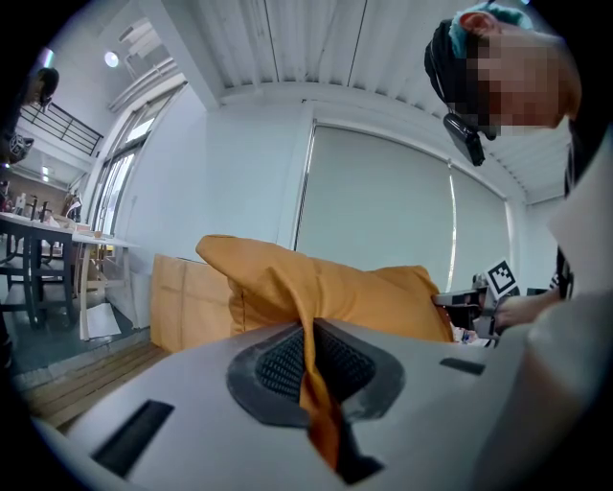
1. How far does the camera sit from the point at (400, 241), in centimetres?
about 117.6 cm
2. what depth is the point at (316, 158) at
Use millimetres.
about 1237 mm
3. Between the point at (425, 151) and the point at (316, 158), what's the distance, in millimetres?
about 1322 mm
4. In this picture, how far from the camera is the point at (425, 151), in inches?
about 48.6 in
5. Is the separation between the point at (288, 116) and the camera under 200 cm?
yes
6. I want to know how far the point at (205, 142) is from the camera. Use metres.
about 1.092 m
